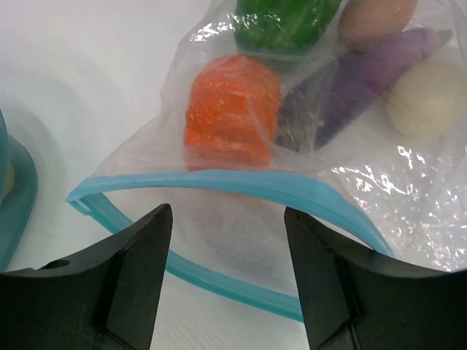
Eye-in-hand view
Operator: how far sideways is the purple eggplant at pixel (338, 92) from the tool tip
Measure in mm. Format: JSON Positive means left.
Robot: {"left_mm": -77}
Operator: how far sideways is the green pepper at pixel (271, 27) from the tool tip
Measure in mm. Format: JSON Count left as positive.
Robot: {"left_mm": -27}
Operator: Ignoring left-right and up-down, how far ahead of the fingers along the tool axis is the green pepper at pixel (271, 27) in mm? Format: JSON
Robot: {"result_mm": 126}
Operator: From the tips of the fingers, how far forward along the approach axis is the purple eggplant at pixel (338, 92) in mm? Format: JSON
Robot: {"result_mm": 101}
